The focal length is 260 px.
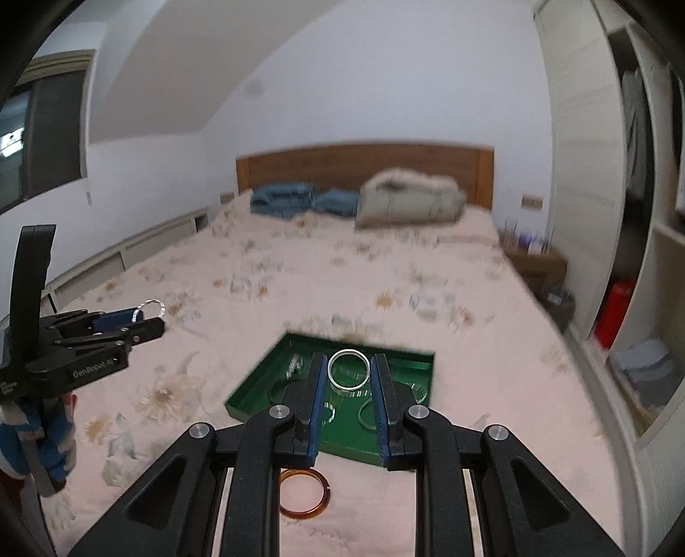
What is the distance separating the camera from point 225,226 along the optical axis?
4.951 ft

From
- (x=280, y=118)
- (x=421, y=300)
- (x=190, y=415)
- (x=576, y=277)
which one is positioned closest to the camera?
(x=190, y=415)

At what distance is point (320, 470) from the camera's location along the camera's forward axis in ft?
0.96

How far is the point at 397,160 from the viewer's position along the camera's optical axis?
1526 mm

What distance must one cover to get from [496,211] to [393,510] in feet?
5.88

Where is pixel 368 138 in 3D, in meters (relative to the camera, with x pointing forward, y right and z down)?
(1.536, 0.131, -1.014)

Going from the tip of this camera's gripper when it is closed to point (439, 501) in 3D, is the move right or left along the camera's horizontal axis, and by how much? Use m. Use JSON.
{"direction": "right", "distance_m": 0.019}

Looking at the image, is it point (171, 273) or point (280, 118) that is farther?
point (280, 118)

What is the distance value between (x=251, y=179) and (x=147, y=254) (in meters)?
1.01

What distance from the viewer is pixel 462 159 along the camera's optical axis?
1.40m

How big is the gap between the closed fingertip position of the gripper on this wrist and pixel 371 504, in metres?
0.25

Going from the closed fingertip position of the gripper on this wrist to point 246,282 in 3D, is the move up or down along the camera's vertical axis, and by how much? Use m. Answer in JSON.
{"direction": "up", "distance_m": 0.070}

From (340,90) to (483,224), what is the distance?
4.238 feet

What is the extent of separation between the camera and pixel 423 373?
1.465ft

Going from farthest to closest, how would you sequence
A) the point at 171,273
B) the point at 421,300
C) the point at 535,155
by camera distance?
the point at 535,155 → the point at 171,273 → the point at 421,300

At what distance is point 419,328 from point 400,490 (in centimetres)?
36.7

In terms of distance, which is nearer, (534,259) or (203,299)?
(203,299)

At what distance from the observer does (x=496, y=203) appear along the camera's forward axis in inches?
59.03

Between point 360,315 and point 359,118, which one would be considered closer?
point 360,315

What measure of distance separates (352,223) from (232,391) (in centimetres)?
112.8

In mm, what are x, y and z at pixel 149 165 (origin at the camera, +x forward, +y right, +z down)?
(1406, -1522, -967)

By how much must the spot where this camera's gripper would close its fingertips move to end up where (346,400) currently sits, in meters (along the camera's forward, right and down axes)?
(0.275, -0.004, 0.139)

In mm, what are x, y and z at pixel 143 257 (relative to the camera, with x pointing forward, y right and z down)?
(1533, -1548, -259)

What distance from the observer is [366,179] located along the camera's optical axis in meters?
1.63

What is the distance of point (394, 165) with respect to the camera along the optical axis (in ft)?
5.07

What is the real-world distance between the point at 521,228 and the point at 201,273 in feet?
6.28

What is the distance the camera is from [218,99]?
156.4 cm
